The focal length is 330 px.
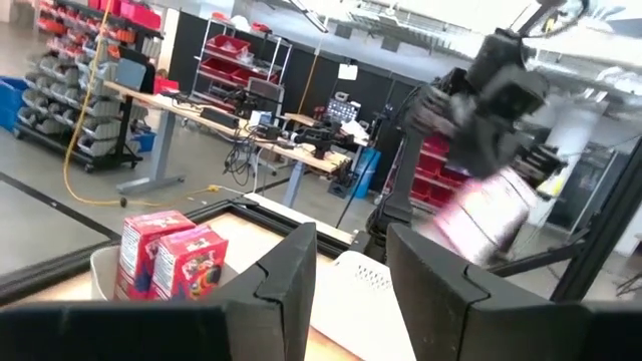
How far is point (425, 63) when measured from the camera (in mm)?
4575

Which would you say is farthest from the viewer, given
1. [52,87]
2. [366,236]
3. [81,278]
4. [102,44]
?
[52,87]

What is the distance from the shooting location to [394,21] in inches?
174.95

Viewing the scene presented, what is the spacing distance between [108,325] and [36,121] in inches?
147.22

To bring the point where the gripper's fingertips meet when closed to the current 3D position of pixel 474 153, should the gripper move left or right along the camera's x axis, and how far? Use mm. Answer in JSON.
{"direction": "right", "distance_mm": 158}

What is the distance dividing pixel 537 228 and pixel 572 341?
4.844 metres

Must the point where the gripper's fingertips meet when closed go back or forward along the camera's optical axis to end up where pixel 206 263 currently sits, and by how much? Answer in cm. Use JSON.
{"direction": "forward", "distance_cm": 28.6}

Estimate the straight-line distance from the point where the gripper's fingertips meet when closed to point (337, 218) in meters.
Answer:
3.240

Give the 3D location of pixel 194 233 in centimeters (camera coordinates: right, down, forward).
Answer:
(-16.5, 6.3, 41.2)

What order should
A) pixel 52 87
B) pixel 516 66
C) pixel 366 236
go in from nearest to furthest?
pixel 516 66, pixel 366 236, pixel 52 87

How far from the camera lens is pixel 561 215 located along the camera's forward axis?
13.705 feet

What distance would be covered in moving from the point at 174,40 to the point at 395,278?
5736 millimetres

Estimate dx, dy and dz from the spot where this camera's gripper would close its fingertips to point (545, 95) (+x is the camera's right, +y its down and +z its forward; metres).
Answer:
(0.236, -0.117, 0.248)

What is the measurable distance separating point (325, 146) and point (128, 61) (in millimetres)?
1595

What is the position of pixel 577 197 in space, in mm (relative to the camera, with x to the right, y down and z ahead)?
(3253, 174, 4120)

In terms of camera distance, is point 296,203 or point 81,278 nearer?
point 81,278

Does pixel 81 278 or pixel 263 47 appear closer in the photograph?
pixel 81 278

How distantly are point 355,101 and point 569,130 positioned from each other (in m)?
2.868

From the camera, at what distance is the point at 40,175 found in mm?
2379

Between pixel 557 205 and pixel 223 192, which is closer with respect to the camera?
pixel 223 192

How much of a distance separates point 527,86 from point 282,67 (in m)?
4.758

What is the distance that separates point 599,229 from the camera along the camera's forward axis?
0.579 m

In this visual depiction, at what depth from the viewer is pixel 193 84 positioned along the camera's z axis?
16.021 feet

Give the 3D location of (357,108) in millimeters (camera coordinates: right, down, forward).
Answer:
(486, -1068, 4649)

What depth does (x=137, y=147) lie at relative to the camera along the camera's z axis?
309.9 centimetres

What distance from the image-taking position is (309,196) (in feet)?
11.986

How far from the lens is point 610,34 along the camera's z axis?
10.748ft
